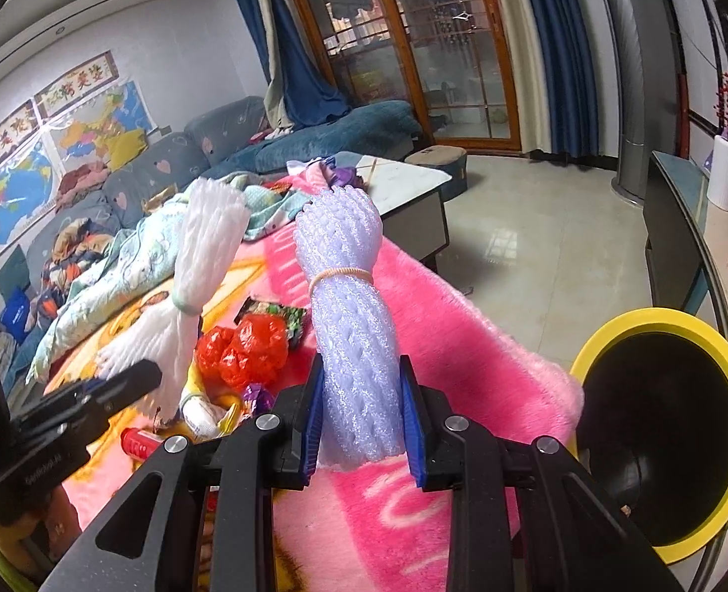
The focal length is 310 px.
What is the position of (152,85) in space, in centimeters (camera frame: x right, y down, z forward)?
(-205.6, -202.7, 188.1)

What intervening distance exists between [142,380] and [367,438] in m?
0.127

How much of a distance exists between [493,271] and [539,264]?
7.70 inches

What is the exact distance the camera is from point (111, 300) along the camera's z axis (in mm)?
474

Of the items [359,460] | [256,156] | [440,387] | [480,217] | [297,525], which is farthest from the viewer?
[256,156]

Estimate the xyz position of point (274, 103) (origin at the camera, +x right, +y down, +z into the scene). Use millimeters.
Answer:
(-748, -1598, 2107)

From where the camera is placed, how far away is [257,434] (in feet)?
0.234

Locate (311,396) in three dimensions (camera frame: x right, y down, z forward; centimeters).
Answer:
(-1.7, 3.2, 9.3)

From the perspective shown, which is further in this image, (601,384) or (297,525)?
(601,384)

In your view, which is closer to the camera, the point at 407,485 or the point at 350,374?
the point at 350,374

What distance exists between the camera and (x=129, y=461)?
0.216m

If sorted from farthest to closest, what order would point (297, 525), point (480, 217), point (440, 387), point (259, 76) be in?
1. point (259, 76)
2. point (480, 217)
3. point (440, 387)
4. point (297, 525)

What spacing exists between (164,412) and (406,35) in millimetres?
2618

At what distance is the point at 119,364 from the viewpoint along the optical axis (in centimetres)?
13.4

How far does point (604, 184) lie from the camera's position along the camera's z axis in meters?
1.306

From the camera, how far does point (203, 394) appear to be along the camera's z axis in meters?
0.231

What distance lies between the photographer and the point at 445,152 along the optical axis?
1.512m

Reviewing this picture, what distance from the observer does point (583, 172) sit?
145.1 centimetres

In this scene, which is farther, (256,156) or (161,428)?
(256,156)

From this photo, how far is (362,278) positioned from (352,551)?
166mm

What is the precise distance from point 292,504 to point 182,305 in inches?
5.91

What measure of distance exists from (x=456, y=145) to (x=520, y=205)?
3.547ft

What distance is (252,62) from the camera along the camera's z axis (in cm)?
233.3
